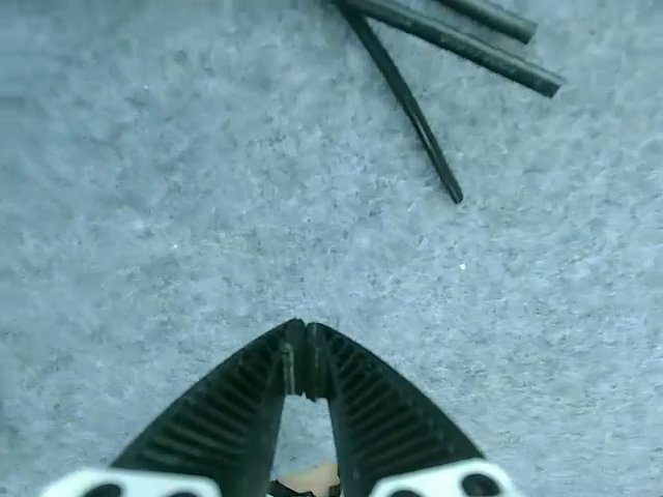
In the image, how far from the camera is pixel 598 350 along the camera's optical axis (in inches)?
7.35

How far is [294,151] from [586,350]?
0.455ft

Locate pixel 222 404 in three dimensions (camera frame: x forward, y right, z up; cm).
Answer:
(9.5, -2.4, -3.1)

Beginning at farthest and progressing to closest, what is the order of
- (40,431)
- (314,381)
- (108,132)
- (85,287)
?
1. (40,431)
2. (85,287)
3. (108,132)
4. (314,381)

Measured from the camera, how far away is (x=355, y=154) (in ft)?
0.489

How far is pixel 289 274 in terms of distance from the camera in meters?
0.172

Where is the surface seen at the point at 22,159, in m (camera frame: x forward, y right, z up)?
(0.149, -0.102, 0.028)

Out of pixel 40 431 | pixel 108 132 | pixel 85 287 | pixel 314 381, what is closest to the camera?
pixel 314 381

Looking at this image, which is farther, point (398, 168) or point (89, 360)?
point (89, 360)

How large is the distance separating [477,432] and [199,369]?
0.410 ft

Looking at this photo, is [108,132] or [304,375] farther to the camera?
[108,132]

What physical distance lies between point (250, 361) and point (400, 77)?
0.089 meters

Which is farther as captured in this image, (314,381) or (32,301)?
(32,301)

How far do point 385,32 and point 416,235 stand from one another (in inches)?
2.60

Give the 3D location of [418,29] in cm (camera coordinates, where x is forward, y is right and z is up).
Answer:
(12.9, 2.1, 6.0)

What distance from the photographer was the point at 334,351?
0.377 feet

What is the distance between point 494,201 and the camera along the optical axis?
0.157m

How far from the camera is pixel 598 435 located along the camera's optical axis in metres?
0.211

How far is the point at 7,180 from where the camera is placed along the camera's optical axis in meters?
0.152

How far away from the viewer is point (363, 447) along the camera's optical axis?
0.284 feet

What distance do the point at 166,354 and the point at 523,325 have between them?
0.466 feet

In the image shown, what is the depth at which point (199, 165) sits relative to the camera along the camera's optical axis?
0.151 metres

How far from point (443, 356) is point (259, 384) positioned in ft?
0.351
